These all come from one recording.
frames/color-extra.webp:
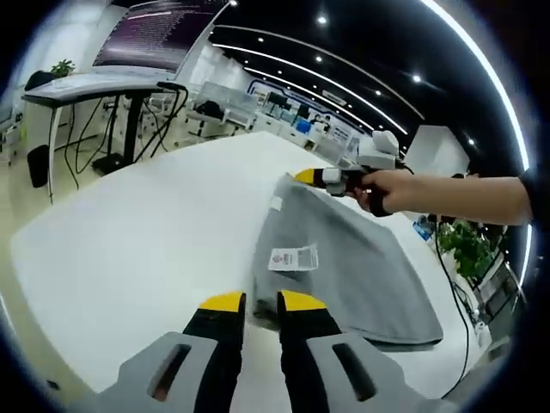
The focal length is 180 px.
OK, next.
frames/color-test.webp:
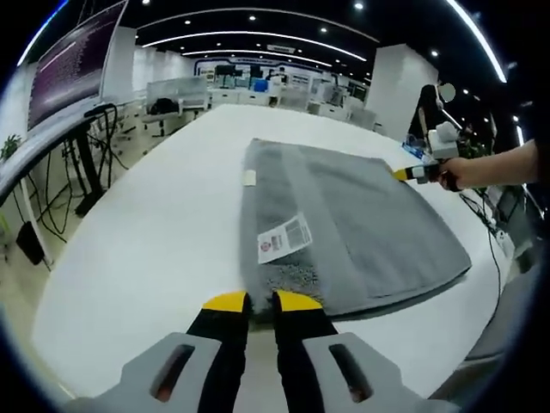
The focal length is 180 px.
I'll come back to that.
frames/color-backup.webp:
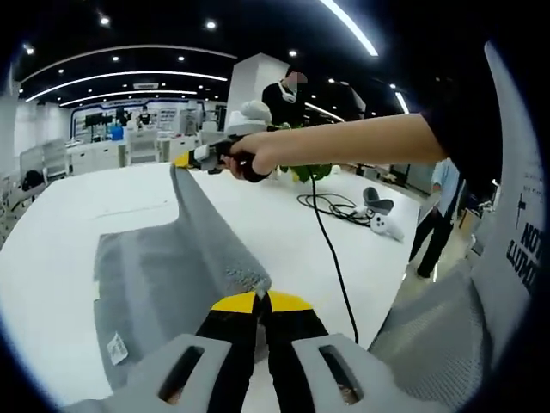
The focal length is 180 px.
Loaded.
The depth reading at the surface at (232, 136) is 28 cm.
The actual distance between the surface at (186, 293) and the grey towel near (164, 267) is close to 7 cm.
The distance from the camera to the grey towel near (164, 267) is 27 cm.
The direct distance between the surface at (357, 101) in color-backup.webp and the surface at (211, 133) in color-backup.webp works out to 216 cm.
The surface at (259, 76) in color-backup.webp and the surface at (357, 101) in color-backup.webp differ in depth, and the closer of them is the surface at (357, 101) in color-backup.webp.
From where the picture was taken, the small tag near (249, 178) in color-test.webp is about 26 cm away.
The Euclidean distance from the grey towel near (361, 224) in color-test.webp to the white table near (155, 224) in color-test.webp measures 24 cm.
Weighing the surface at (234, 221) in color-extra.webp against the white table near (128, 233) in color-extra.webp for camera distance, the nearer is the white table near (128, 233) in color-extra.webp.
